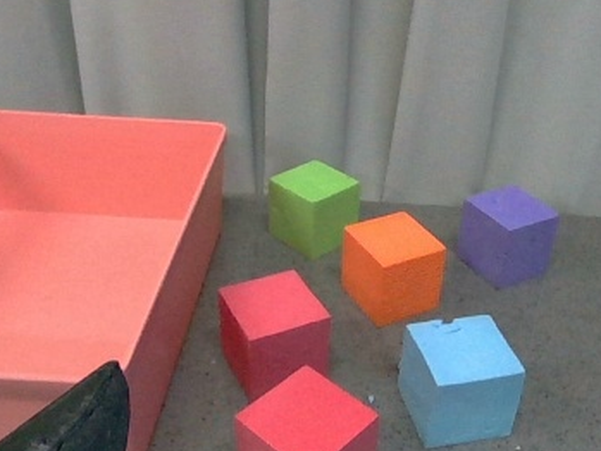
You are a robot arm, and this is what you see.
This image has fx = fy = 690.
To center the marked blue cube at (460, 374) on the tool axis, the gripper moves 6.0 cm to the right and 20.3 cm down.
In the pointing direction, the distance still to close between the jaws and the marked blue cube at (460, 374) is 25.2 cm.
